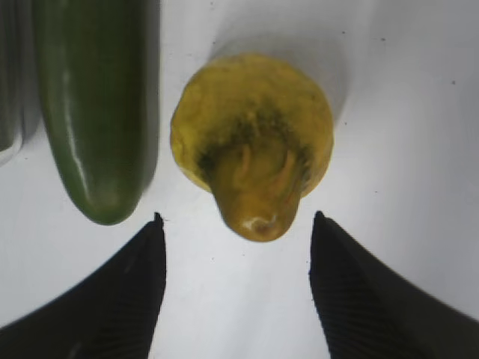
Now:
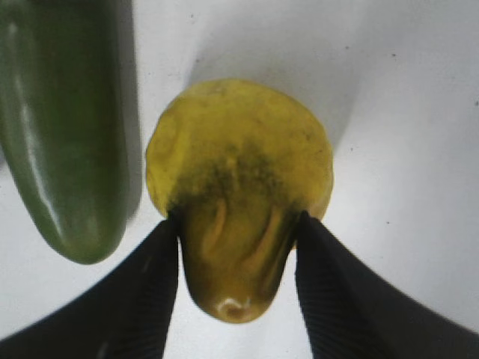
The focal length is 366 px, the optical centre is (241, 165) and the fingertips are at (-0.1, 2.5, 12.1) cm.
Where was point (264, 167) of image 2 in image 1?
[279, 119]
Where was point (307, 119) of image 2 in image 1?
[311, 84]
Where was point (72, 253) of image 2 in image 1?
[95, 212]
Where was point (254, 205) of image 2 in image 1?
[273, 147]
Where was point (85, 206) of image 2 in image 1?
[110, 167]
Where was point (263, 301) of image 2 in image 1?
[285, 220]
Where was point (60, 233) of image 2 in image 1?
[86, 190]
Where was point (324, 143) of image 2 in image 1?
[324, 106]
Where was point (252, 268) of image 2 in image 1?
[276, 192]
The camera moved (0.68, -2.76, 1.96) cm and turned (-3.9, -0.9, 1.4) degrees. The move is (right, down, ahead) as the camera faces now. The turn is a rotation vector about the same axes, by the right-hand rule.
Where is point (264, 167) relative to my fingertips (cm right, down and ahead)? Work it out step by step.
Same point in image 1: (279, 119)
Lens distortion: small
Corrected for the turn = (279, 119) rotated by (3.9, 0.9, -1.4) degrees = (284, 92)
Parallax in y = 92 − 167 = -75 px
Pixels from centre = 92 − 165 = -73 px
Depth = (focal length × move down − pixels from centre × move ahead) / parallax = (366 × (-2.76) − (-73) × 1.96) / (-75) = (-1010.16 − (-143.08)) / (-75) = -867.08 / (-75) = 11.6 cm
Right of the camera = (x − centre x) × depth / focal length = (264 − 241) × 11.6 / 366 = 0.7 cm
Down from the camera = (y − centre y) × depth / focal length = (167 − 165) × 11.6 / 366 = 0.1 cm
From the fingertips = (right, down, depth) − fingertips = (0.7, 0.1, 11.6) − (-0.1, 2.5, 12.1) = (0.8, -2.4, -0.5) cm
Between the fingers? no
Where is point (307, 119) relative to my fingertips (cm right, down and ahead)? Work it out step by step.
Same point in image 1: (311, 84)
Lens distortion: small
Corrected for the turn = (311, 84) rotated by (3.9, 0.9, -1.4) degrees = (316, 55)
Parallax in y = 55 − 119 = -64 px
Pixels from centre = 55 − 165 = -110 px
Depth = (focal length × move down − pixels from centre × move ahead) / parallax = (366 × (-2.76) − (-110) × 1.96) / (-64) = (-1010.16 − (-215.6)) / (-64) = -794.56 / (-64) = 12.4 cm
Right of the camera = (x − centre x) × depth / focal length = (307 − 241) × 12.4 / 366 = 2.2 cm
Down from the camera = (y − centre y) × depth / focal length = (119 − 165) × 12.4 / 366 = -1.6 cm
From the fingertips = (right, down, depth) − fingertips = (2.2, -1.6, 12.4) − (-0.1, 2.5, 12.1) = (2.3, -4.1, 0.3) cm
Between the fingers? no
